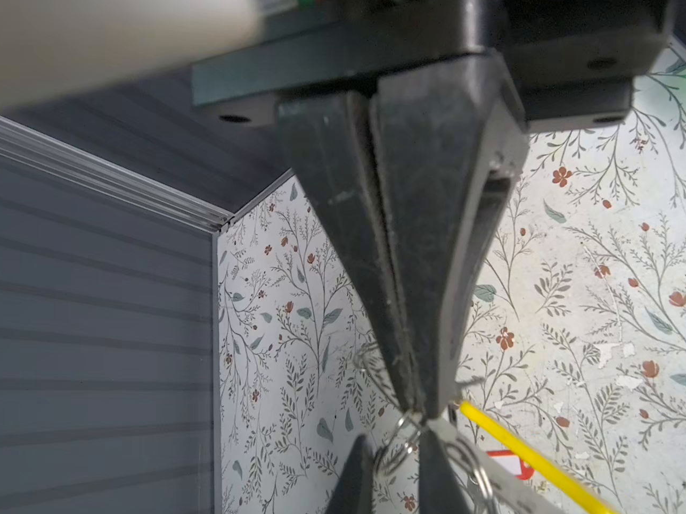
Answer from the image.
1. The surface at <6, 217> further away than the surface at <286, 82>?
a) Yes
b) No
a) Yes
2. What's the distance between the surface at <482, 109> and the surface at <6, 217>?
a) 38.9 centimeters
b) 68.0 centimeters
b) 68.0 centimeters
3. How far into the scene is the surface at <430, 124>, counting from the camera?
a) 50.3 centimeters
b) 24.8 centimeters
c) 12.2 centimeters
d) 6.0 centimeters
d) 6.0 centimeters
4. Is the distance from the camera to the surface at <482, 109> greater than the distance to the surface at <197, 222>?
a) No
b) Yes
a) No
5. What's the camera's distance to the surface at <328, 316>?
a) 97.4 centimeters
b) 49.9 centimeters
b) 49.9 centimeters
